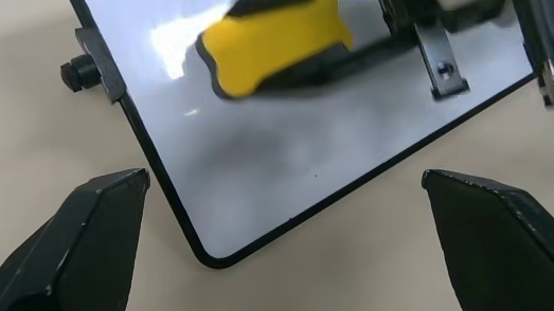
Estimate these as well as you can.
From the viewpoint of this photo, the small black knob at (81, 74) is 16 cm away.
